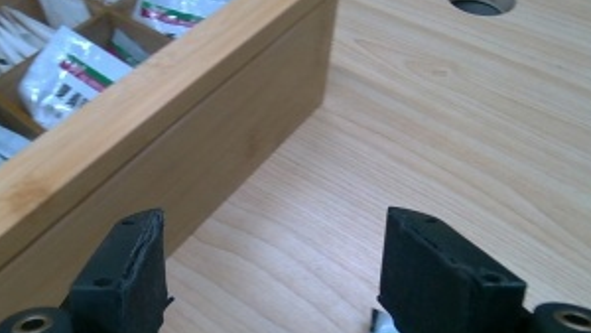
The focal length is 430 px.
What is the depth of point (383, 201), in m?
0.228
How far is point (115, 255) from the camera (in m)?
0.079
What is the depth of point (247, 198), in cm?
23.4
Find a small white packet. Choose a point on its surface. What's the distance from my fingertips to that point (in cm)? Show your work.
Where the fingertips would meet: pixel (271, 233), depth ≈ 11.2 cm
Small white packet: pixel (73, 67), depth ≈ 18.7 cm
Ahead = object depth − fingertip depth = 18.7 − 11.2 = 7.5 cm
Right of the fingertips ≈ -8.1 cm
Down from the fingertips ≈ -6.8 cm
Distance = √(ahead² + right² + down²) = √(7.5² + (-8.1)² + (-6.8)²) = 13.0 cm
